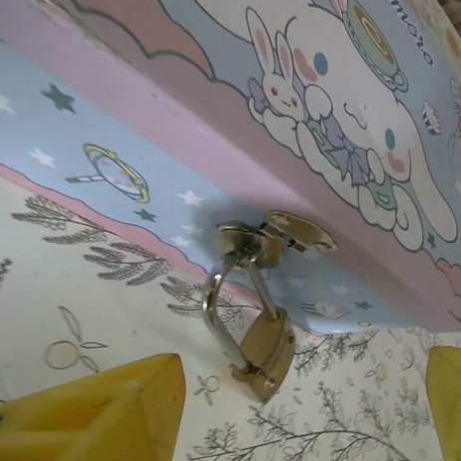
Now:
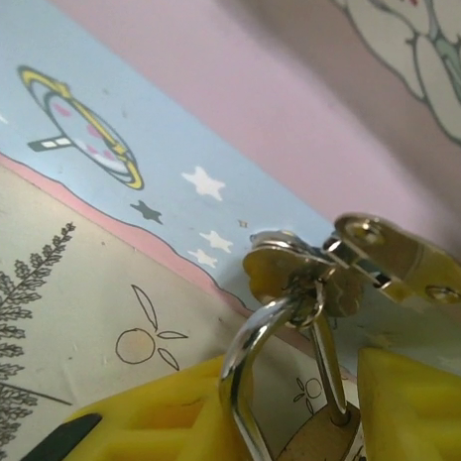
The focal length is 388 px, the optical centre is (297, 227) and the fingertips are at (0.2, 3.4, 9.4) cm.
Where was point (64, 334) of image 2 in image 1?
[2, 347]
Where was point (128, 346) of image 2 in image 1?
[55, 355]
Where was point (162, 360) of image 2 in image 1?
[83, 365]
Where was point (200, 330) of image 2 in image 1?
[118, 340]
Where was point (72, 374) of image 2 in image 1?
[8, 377]
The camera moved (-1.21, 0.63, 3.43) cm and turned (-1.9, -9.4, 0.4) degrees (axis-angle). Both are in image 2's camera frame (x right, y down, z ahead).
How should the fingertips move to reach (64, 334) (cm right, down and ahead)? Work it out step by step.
In image 1: (2, 347)
Lens distortion: small, but the point shifts too little to triangulate reliably
Depth ~ 8.0 cm
Right of the camera = (x - centre x) * depth / focal length = (64 - 297) * 8.0 / 388 = -4.8 cm
Down from the camera = (y - centre y) * depth / focal length = (334 - 227) * 8.0 / 388 = 2.2 cm
Offset = (right, down, depth) - fingertips = (-4.8, 2.2, 8.0) - (0.2, 3.4, 9.4) = (-5.0, -1.2, -1.4) cm
Would the fingertips close on that exact spot? no
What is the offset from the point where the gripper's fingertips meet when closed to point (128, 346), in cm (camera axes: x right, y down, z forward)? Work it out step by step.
In image 1: (55, 355)
Lens distortion: small
Corrected for the turn = (55, 355) rotated by (1.9, 9.4, -0.4) degrees = (138, 333)
Disparity in y = 333 - 346 = -13 px
Pixels from centre = 333 - 227 = 106 px
Depth = (focal length * move down - pixels from centre * move ahead) / disparity = (388 * 0.63 - 106 * 3.43) / (-13) = (244.44 - 363.58) / (-13) = -119.14 / (-13) = 9.2 cm
Right of the camera = (x - centre x) * depth / focal length = (128 - 297) * 9.2 / 388 = -4.0 cm
Down from the camera = (y - centre y) * depth / focal length = (346 - 227) * 9.2 / 388 = 2.8 cm
Offset = (right, down, depth) - fingertips = (-4.0, 2.8, 9.2) - (0.2, 3.4, 9.4) = (-4.2, -0.6, -0.2) cm
Would the fingertips close on that exact spot? maybe
